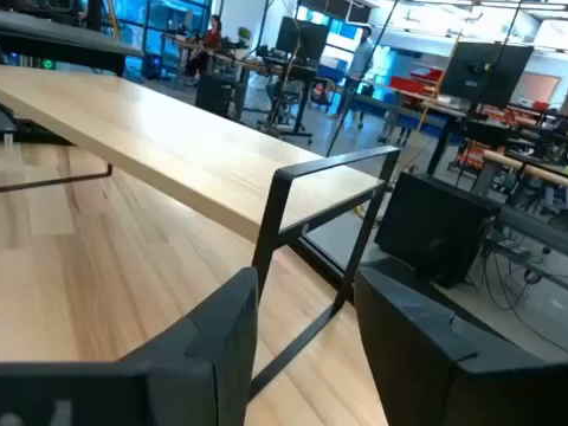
What is the direct line distance between the point at (439, 240) and the point at (167, 315) (centimetres)? Digits only. 225
Measure the point at (97, 219) to the point at (266, 92), straight line. (in centimetres) Digits only. 419
Give the depth of the point at (92, 104) relative to the camera. (in centimetres) Digits only. 36
How far away from the viewer does the point at (439, 240) sit (centimetres)? Digits only. 234
For the point at (266, 92) and the point at (167, 315), whose distance to the camera is larger? point at (266, 92)
